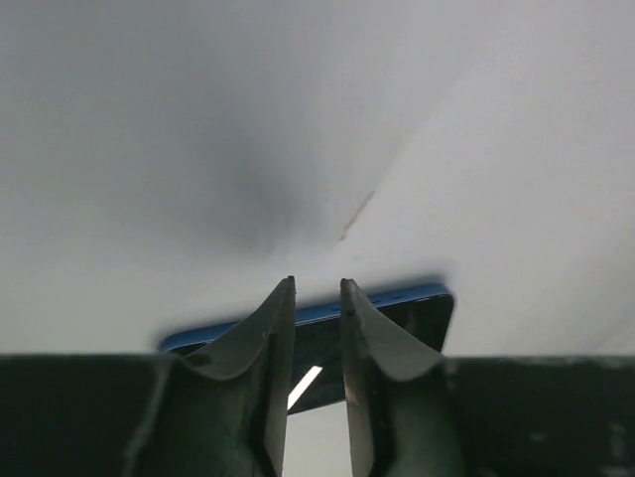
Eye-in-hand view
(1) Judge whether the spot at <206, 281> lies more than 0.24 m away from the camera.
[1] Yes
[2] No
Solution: 2
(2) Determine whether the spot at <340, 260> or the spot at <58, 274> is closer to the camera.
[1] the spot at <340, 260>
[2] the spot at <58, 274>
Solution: 2
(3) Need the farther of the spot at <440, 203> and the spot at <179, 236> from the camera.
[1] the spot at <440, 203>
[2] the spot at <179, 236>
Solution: 1
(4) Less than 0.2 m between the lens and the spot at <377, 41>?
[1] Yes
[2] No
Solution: 1
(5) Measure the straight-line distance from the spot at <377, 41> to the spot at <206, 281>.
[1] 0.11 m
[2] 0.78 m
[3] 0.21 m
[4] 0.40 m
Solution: 1
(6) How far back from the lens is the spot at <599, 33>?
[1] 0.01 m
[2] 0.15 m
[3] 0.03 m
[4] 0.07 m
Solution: 2
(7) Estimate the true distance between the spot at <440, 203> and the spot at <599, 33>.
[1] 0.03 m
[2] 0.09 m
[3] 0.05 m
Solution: 2
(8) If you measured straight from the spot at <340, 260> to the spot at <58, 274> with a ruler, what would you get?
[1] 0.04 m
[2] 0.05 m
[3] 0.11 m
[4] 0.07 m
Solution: 3
